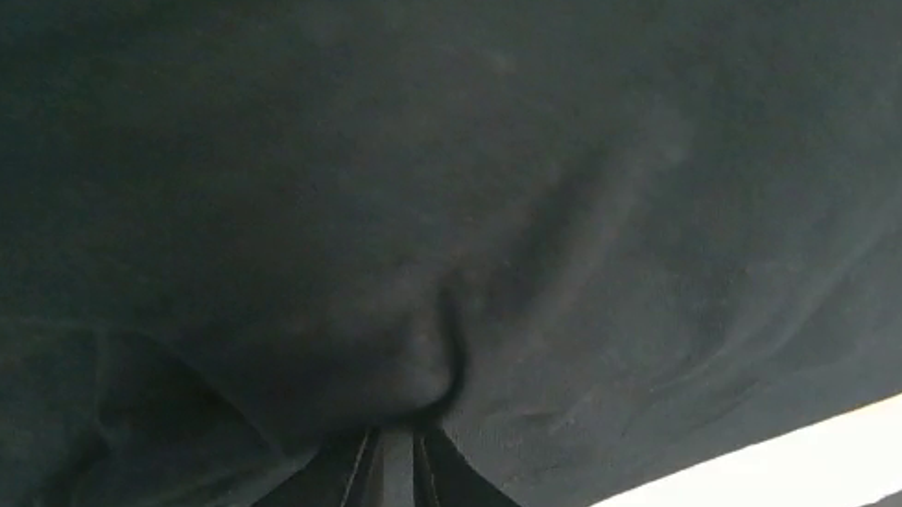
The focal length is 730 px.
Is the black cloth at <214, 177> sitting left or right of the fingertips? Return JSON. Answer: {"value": "left"}
